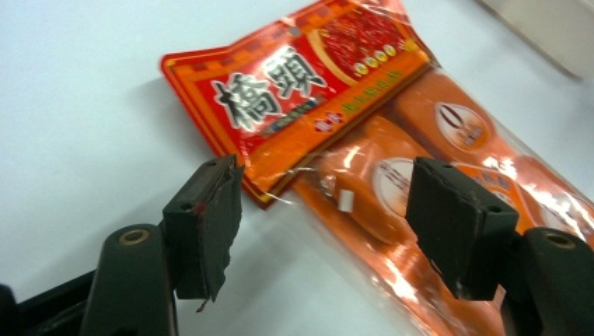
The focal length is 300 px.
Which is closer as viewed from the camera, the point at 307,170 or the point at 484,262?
the point at 484,262

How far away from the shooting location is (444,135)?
0.579 feet

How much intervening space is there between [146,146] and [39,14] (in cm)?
10.2

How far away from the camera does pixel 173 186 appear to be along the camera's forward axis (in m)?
0.142

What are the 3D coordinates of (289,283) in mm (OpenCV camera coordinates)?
(-3, 52, 136)

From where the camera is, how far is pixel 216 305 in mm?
124

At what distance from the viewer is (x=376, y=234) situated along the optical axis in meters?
0.146

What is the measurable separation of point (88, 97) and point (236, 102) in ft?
0.241

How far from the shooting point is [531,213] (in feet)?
0.543

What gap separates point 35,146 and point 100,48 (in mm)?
66

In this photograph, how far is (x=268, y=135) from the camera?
156 mm

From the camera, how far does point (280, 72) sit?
17.6 cm

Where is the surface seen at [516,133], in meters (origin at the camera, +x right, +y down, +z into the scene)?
(0.167, -0.026, 0.228)

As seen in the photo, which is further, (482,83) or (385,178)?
(482,83)

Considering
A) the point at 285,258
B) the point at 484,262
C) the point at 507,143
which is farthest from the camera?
the point at 507,143

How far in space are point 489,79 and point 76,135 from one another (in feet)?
0.964

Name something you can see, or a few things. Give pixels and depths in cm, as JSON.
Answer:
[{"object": "packet", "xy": [336, 105], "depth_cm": 17.5}]

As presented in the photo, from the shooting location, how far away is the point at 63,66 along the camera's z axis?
0.511ft
